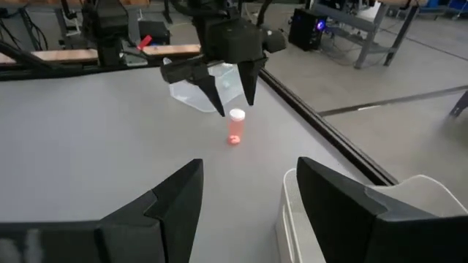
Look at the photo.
Query: How far should the end effector advance along its axis to be level with the white cap at (237, 114)? Reply in plain English.
Result: Looking down the gripper's axis, the fingertips are behind the white cap at (237, 114) by 0.281 m.
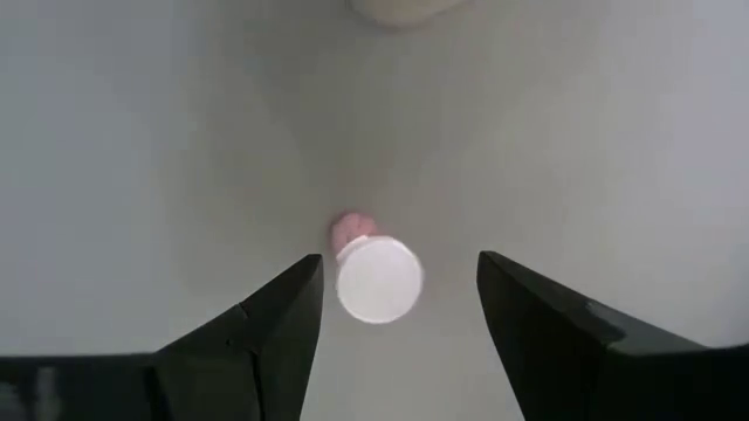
Query: How far should the end effector advance along its axis to be level with the white cap? Reply in plain English.
Result: Looking down the gripper's axis, the fingertips are behind the white cap by 0.007 m.
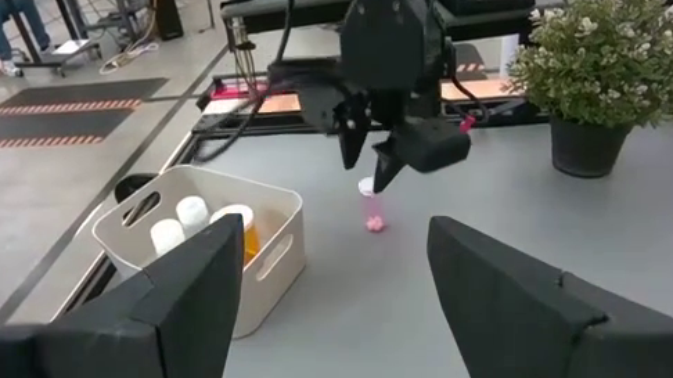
Query: How far should the end effector advance along its axis to be level with the white bin at (265, 263)? Reply in plain English.
Result: Looking down the gripper's axis, the fingertips are behind the white bin at (265, 263) by 0.249 m.
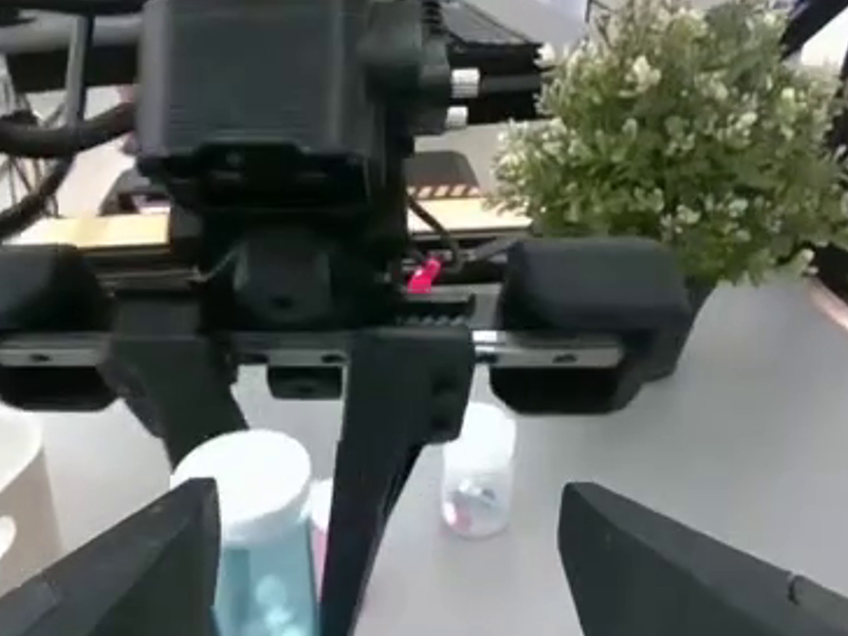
Query: How far should the end effector advance along its axis to be level with the bottle? Reply in plain English.
Result: Looking down the gripper's axis, the fingertips are behind the bottle by 0.028 m.
